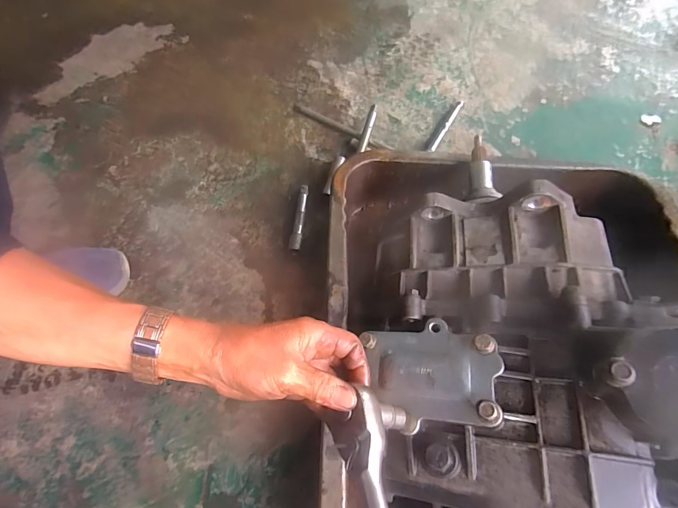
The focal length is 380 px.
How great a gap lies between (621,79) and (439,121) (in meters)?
0.379

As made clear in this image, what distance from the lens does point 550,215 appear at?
0.401 m

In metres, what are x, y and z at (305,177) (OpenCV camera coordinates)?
(-0.059, -0.130, 0.644)

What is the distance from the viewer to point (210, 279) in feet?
1.822

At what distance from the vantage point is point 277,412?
47.6 cm

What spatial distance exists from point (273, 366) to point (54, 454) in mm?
385

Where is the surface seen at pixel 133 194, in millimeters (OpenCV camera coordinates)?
(-349, -101, 611)

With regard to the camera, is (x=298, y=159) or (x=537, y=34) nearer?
(x=298, y=159)

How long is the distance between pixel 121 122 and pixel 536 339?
2.422 feet

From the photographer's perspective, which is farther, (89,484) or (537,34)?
(537,34)

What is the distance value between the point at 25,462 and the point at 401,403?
0.459 m

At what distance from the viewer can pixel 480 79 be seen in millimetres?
781

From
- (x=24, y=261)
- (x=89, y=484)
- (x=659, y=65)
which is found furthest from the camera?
(x=659, y=65)

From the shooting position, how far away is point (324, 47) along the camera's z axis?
0.807 metres

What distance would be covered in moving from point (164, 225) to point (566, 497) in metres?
0.580

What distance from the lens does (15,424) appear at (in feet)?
1.454

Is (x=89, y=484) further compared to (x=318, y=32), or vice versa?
(x=318, y=32)

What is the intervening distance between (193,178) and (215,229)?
4.48 inches

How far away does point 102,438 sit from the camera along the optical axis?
1.466 ft

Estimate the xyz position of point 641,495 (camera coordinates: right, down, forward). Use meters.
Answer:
(0.217, 0.175, 0.298)

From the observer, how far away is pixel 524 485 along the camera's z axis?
1.031 ft

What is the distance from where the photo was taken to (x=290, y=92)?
0.746 meters

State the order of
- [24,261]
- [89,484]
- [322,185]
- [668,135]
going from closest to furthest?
[24,261] < [89,484] < [322,185] < [668,135]
